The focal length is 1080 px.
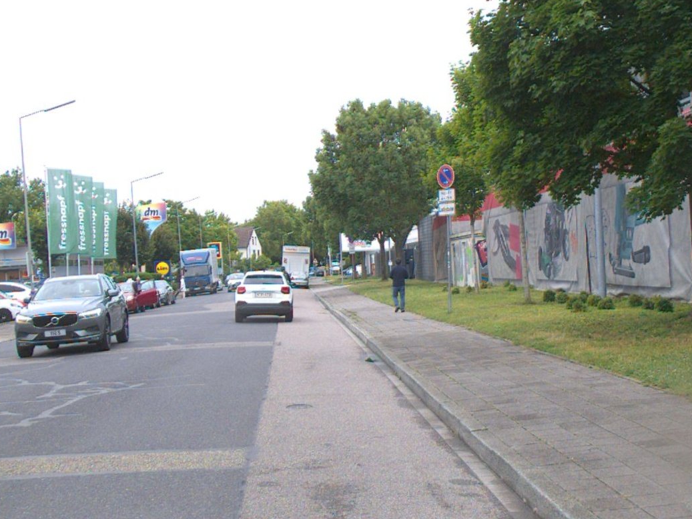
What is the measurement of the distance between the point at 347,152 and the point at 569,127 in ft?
143

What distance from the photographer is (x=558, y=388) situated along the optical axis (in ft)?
37.6

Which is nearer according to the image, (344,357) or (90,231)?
(344,357)

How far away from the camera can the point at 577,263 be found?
33470mm

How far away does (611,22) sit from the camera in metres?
15.7

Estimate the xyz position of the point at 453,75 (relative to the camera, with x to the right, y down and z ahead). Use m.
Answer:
(2.99, -4.88, 29.88)

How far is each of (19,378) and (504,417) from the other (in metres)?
10.1

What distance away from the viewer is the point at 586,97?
18440 mm

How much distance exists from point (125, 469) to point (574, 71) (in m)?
9.84

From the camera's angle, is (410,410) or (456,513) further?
(410,410)

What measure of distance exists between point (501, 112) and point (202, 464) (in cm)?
1110

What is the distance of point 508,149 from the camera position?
1851 cm

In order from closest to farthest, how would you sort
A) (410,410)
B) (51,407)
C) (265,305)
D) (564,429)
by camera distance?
(564,429) < (410,410) < (51,407) < (265,305)

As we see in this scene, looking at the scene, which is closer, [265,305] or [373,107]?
[265,305]

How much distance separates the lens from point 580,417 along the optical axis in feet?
30.9

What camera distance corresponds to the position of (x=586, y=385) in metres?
11.5

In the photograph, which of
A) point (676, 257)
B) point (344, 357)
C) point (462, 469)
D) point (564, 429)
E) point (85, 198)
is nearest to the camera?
point (462, 469)

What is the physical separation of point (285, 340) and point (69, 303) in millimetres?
4755

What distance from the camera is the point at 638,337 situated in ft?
52.6

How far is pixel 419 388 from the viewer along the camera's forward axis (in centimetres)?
1367

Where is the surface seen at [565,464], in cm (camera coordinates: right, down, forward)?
(157, 140, 761)

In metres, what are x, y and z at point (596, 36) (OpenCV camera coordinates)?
(3.65, -3.09, 15.60)

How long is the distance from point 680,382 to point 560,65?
6.45m
